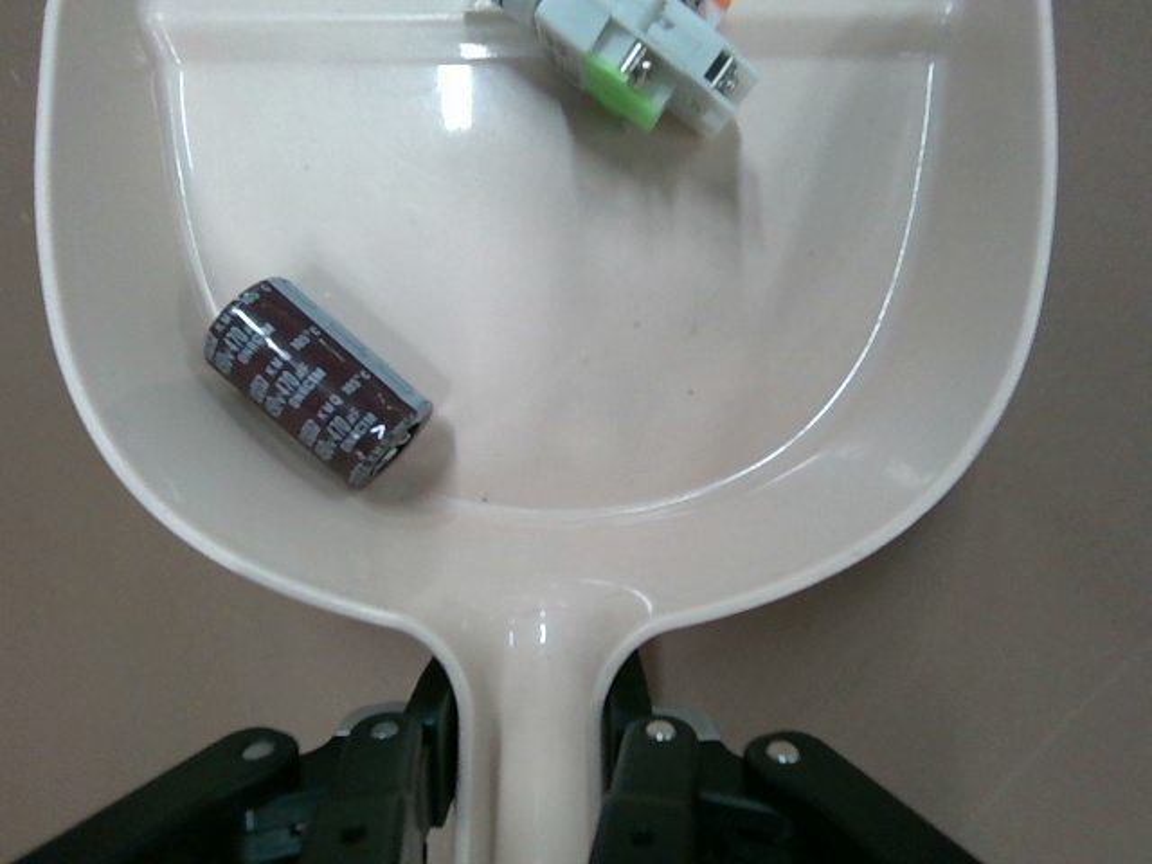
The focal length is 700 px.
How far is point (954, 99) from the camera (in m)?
0.182
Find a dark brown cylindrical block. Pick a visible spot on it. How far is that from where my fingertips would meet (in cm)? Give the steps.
Where the fingertips would meet: at (537, 703), depth ≈ 16.4 cm
Dark brown cylindrical block: at (319, 382), depth ≈ 18.0 cm
Forward = object depth - fingertip depth = 18.0 - 16.4 = 1.6 cm
Right of the fingertips ≈ -5.7 cm
Down from the fingertips ≈ -7.7 cm
Total distance = sqrt(forward^2 + right^2 + down^2) = sqrt(1.6^2 + (-5.7)^2 + (-7.7)^2) = 9.7 cm
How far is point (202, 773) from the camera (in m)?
0.104
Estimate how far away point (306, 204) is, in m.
0.198
